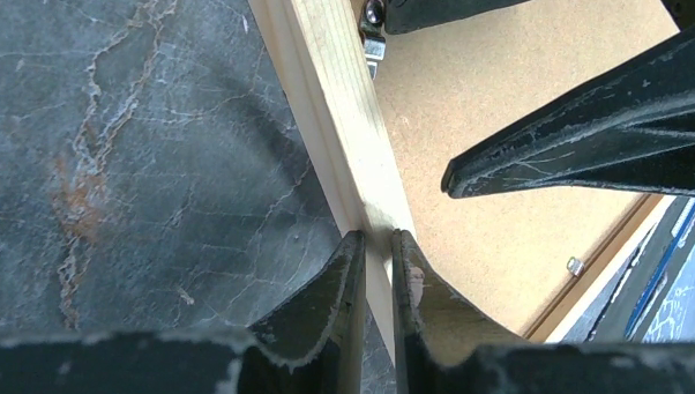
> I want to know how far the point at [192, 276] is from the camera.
It's 135mm away.
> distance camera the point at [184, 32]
Depth: 112mm.
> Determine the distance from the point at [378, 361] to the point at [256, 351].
The distance is about 173mm.
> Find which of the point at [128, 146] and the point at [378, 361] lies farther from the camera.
It's the point at [378, 361].
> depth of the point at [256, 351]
That's 35mm.
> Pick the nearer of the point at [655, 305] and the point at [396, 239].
The point at [396, 239] is nearer the lens.
